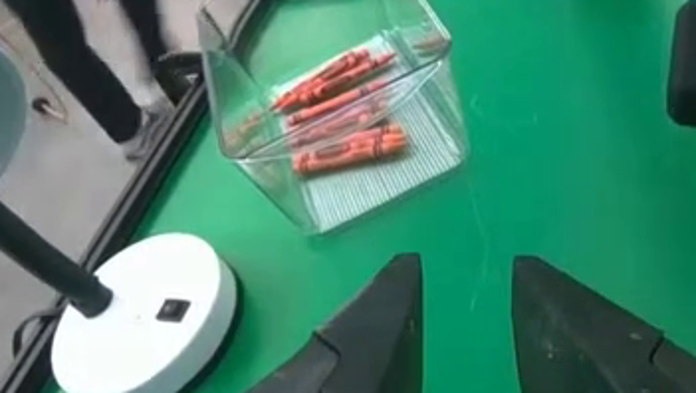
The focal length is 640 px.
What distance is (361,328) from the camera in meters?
0.08

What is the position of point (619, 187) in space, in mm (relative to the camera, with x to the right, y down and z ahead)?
(169, -5, 385)

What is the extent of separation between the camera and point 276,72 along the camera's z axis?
620mm

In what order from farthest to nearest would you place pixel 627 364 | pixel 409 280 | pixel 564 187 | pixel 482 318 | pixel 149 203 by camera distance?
1. pixel 149 203
2. pixel 564 187
3. pixel 482 318
4. pixel 409 280
5. pixel 627 364

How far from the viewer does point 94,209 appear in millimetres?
2129

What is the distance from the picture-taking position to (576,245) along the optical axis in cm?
37.2

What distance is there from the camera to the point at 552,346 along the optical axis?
80mm

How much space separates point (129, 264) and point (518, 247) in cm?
27.0

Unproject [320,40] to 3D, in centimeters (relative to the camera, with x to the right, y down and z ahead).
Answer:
(-2.5, -15.2, 62.8)

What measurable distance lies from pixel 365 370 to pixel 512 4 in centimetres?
53.7

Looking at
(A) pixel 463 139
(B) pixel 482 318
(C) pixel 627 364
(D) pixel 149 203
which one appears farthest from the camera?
(D) pixel 149 203

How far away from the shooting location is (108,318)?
1.450ft

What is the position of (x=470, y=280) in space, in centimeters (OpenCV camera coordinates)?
(7.5, 5.1, 38.6)

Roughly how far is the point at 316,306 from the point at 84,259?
0.21 metres

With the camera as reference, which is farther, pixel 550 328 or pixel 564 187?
pixel 564 187

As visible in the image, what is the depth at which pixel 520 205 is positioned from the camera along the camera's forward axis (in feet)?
1.34

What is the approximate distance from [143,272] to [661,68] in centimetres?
38.9

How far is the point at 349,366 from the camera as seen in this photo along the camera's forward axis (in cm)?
6.8

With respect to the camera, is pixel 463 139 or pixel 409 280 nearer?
pixel 409 280

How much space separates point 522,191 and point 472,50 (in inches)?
6.53

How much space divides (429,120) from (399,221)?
93mm

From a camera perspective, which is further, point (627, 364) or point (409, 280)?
point (409, 280)

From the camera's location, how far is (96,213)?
82.86 inches
